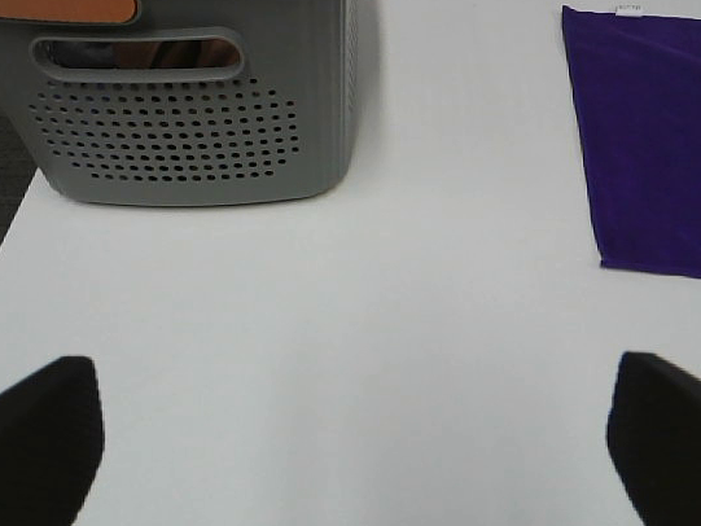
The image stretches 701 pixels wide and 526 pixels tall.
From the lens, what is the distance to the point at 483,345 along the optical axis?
40.6 centimetres

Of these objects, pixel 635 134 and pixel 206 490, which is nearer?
pixel 206 490

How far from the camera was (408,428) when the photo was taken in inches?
14.72

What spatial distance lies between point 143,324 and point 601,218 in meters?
0.33

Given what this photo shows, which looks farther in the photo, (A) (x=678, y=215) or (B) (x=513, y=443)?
(A) (x=678, y=215)

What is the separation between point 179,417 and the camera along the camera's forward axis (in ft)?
1.25

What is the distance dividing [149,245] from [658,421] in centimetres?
40.4

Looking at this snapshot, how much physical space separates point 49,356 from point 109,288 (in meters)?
0.06

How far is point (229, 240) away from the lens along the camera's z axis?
46.1cm

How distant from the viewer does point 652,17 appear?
0.62 meters

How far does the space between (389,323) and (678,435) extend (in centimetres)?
31.7

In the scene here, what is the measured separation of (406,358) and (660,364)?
0.962 ft

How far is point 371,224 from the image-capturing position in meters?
0.47

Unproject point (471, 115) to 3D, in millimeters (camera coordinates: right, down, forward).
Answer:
(103, -126, 540)

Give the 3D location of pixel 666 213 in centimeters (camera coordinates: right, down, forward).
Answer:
(23.2, -3.7, 46.9)

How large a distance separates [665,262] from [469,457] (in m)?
0.20

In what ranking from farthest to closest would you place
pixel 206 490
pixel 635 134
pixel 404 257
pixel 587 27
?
1. pixel 587 27
2. pixel 635 134
3. pixel 404 257
4. pixel 206 490

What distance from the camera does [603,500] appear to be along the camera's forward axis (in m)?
0.35

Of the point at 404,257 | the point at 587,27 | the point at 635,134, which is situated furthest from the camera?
the point at 587,27

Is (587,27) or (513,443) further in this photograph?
(587,27)

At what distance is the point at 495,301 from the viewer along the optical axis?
0.42 meters

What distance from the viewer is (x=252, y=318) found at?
0.42m

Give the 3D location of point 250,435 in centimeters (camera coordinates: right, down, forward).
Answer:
(-5.7, 9.9, 37.3)
